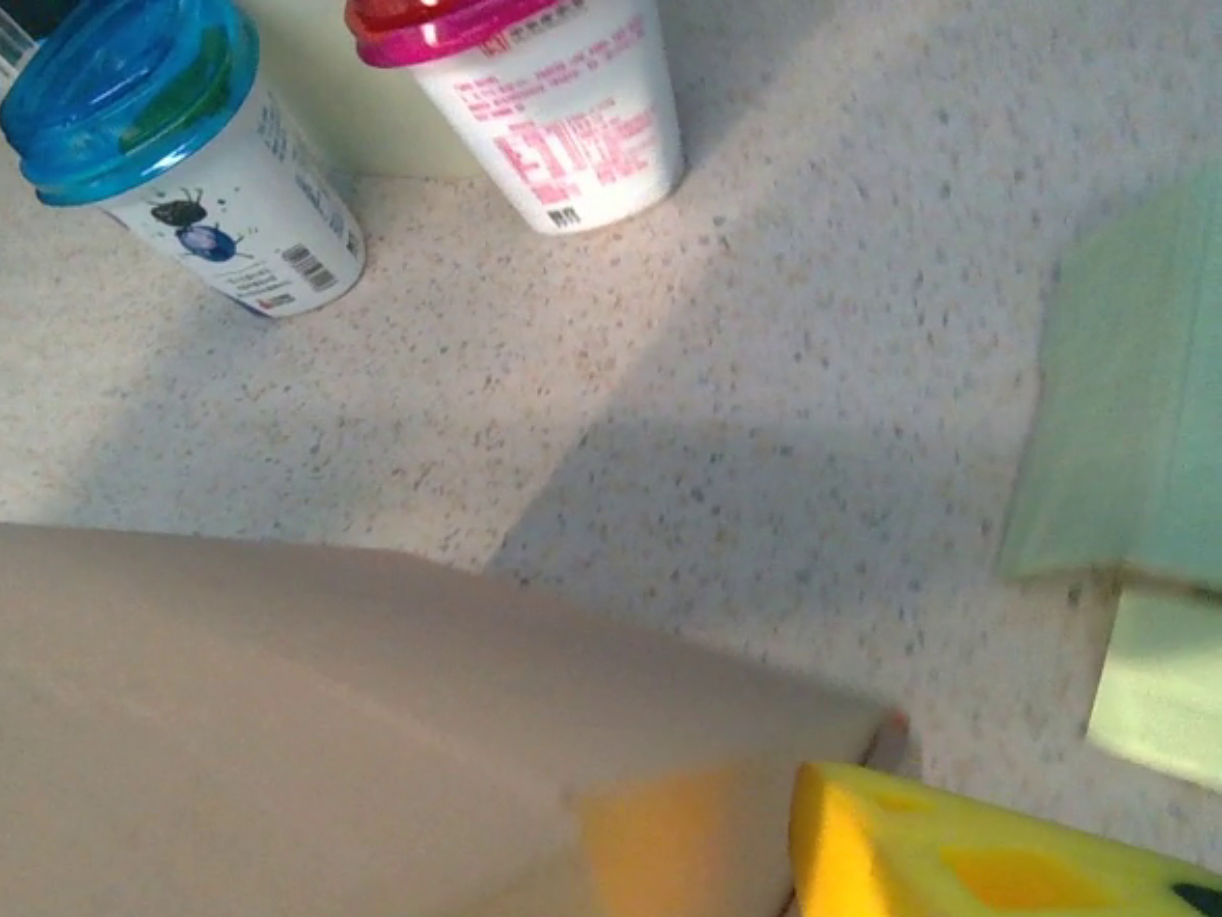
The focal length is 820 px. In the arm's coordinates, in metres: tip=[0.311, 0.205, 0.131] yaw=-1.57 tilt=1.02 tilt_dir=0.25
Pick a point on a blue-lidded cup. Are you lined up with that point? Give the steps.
Blue-lidded cup: at (146, 115)
Going straight down, the gripper lands at: (761, 887)
Error right in the image ~ -0.150 m
Error up in the image ~ 0.223 m
Image right, in the arm's axes = (cos(yaw), sin(yaw)) = (cos(-1.57), sin(-1.57)) = (0.001, -1.000)
Image up, in the arm's axes = (-sin(yaw), cos(yaw)) = (1.000, 0.001)
Move = error right * image right + error up * image up = -0.150 * (0.001, -1.000) + 0.223 * (1.000, 0.001) = (0.223, 0.150) m
New position = tip + move = (0.311, 0.205) + (0.223, 0.150) = (0.534, 0.355) m
Distance to move = sqrt(0.223**2 + 0.150**2) = 0.269 m
Lined up (within 0.02 m)? 0.269 >= 0.02, so no
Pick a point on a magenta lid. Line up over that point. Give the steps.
Magenta lid: at (395, 42)
Going straight down, the gripper lands at: (761, 887)
Error right in the image ~ -0.057 m
Error up in the image ~ 0.208 m
Image right, in the arm's axes = (cos(yaw), sin(yaw)) = (cos(-1.57), sin(-1.57)) = (0.001, -1.000)
Image up, in the arm's axes = (-sin(yaw), cos(yaw)) = (1.000, 0.001)
Move = error right * image right + error up * image up = -0.057 * (0.001, -1.000) + 0.208 * (1.000, 0.001) = (0.208, 0.057) m
New position = tip + move = (0.311, 0.205) + (0.208, 0.057) = (0.519, 0.262) m
Distance to move = sqrt(0.208**2 + 0.057**2) = 0.216 m
Lined up already (within 0.02 m)? 0.216 >= 0.02, so no
